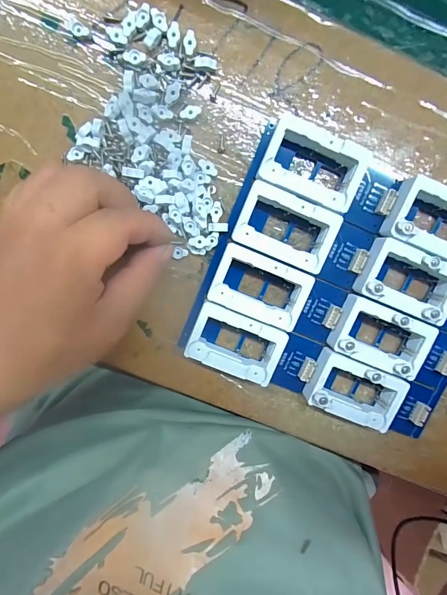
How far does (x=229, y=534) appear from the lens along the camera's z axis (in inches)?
8.32

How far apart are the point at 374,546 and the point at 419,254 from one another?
0.805 feet

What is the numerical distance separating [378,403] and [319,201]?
15.1 cm

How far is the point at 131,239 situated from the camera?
0.174m

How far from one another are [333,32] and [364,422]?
25.4cm

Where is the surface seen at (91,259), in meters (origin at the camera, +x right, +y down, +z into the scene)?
(-0.062, -0.018, 0.159)

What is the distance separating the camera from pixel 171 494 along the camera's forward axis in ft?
0.705

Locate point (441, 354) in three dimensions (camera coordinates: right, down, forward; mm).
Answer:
(156, 41, 242)

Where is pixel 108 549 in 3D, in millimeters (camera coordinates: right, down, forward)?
(-62, 135, 182)

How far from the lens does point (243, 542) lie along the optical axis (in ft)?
0.698

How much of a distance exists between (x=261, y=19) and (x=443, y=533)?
0.892 meters

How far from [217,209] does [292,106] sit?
8.1cm

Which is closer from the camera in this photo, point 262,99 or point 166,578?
point 166,578

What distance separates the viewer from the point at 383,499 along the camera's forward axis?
71.3 centimetres

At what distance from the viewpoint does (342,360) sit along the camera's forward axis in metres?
0.227

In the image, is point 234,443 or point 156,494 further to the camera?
point 234,443

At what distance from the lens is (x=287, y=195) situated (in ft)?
0.691

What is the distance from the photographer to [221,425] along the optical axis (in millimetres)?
241

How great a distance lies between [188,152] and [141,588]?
0.823ft

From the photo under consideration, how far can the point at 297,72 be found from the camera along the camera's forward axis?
0.214m
